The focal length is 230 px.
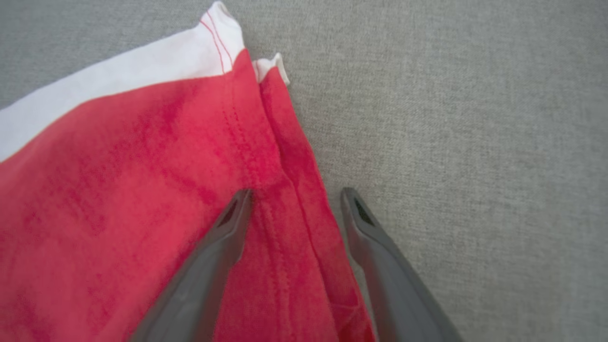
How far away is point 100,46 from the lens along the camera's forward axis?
12.2 centimetres

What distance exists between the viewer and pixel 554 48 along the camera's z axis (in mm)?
103

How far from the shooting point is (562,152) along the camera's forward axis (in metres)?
0.09

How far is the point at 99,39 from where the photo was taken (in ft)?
0.40

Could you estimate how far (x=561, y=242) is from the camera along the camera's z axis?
0.08m

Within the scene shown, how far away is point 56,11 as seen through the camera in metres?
0.13

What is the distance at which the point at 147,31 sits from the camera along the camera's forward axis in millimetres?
122

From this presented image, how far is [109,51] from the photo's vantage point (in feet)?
0.40

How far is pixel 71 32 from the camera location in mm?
125
